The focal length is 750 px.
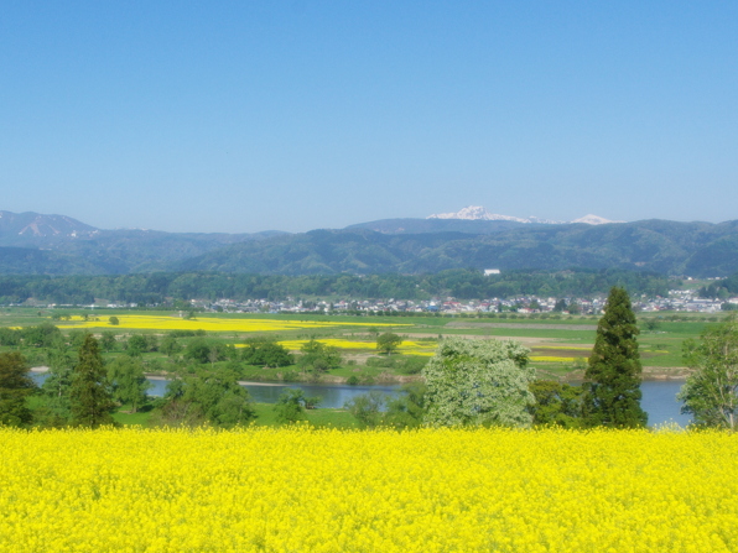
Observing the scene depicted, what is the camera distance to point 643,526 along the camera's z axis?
7.99m

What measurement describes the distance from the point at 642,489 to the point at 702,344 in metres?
23.9

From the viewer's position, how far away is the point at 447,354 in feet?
80.2

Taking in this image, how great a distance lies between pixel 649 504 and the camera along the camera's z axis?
892cm

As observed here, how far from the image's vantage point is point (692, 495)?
946 centimetres

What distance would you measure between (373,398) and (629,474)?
3468cm

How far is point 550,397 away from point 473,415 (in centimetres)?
1188

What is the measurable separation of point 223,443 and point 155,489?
3.43 m

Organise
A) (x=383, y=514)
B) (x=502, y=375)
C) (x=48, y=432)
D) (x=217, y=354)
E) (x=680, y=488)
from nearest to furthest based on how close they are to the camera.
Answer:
1. (x=383, y=514)
2. (x=680, y=488)
3. (x=48, y=432)
4. (x=502, y=375)
5. (x=217, y=354)

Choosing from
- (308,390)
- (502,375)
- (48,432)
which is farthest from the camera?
(308,390)

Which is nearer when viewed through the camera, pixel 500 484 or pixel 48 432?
pixel 500 484

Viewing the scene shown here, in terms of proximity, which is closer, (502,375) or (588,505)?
(588,505)

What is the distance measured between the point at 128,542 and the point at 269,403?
151 feet

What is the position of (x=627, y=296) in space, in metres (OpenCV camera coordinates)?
(8.73, 0.70, 26.12)

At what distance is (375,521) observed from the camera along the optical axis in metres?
7.94

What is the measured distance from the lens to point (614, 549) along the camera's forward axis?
286 inches

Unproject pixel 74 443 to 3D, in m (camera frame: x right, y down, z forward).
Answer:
(-5.29, 3.02, 13.09)

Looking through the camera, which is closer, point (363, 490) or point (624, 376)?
point (363, 490)

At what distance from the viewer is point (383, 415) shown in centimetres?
3807

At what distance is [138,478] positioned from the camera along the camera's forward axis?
32.7 ft

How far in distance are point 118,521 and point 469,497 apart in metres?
4.12

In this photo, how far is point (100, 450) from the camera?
483 inches

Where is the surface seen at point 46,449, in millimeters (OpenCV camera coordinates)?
(-5561, 2997, 12512)
